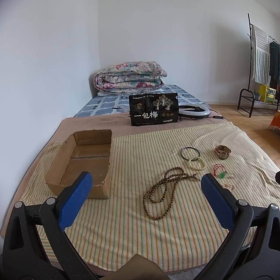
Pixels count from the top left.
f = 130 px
Say the depth of pixel (68, 154). Reply in plain English.
=> Around 42.1 cm.
how far away is pixel (170, 86) from pixel (57, 193)
Reply in plain English.
=> Close to 166.6 cm.
Identify the one closer to the camera: pixel (170, 86) or pixel (138, 115). Reply in plain English.
=> Closer: pixel (138, 115)
What's the depth to pixel (57, 193)? Reply in plain English.
=> The camera is 28.2 cm from pixel (57, 193).
